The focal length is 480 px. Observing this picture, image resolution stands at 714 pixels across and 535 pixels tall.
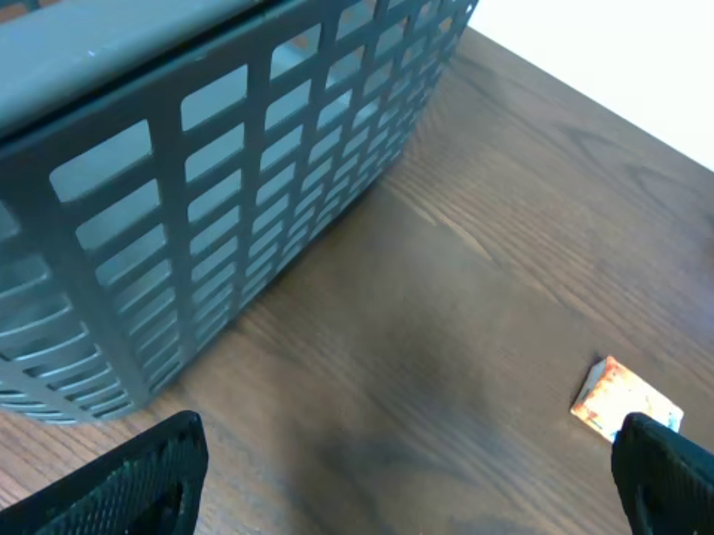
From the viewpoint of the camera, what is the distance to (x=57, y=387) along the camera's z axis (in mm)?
212

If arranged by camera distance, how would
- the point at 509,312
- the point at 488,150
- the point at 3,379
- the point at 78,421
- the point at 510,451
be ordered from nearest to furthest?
the point at 3,379, the point at 78,421, the point at 510,451, the point at 509,312, the point at 488,150

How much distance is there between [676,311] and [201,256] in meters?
0.44

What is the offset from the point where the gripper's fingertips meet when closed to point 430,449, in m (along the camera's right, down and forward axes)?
(0.042, 0.092, 0.236)

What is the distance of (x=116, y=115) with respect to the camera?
110mm

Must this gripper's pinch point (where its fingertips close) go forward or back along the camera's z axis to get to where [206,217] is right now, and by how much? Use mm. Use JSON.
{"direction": "forward", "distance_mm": 97}

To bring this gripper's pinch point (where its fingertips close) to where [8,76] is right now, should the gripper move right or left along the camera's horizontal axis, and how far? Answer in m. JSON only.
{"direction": "left", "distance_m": 0.067}

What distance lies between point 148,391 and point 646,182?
1.787 feet

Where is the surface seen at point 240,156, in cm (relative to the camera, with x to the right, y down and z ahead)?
(-4.2, -4.1, 18.3)

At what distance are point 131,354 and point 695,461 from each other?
216mm

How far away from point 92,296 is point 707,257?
565 millimetres

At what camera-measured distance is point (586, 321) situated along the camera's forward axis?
41.1 centimetres

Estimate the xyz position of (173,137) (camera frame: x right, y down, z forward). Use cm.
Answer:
(-5.0, -3.6, 13.8)

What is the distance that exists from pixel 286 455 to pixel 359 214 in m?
0.20

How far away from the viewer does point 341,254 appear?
1.309ft

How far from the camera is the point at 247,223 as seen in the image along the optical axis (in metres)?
0.23

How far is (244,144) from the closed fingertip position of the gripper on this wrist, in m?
0.12

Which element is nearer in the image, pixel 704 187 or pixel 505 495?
pixel 505 495

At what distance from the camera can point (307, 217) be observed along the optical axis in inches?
12.20

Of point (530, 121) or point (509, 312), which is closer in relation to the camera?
point (509, 312)

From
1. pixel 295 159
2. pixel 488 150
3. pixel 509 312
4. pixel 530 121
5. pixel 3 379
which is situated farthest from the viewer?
pixel 530 121

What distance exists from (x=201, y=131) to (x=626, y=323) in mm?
409

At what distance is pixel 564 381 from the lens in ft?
1.24

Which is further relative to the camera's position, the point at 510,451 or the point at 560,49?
the point at 560,49

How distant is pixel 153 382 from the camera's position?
287mm

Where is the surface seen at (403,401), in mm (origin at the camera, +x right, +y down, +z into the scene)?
(34, 96, 344)

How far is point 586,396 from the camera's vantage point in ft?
1.15
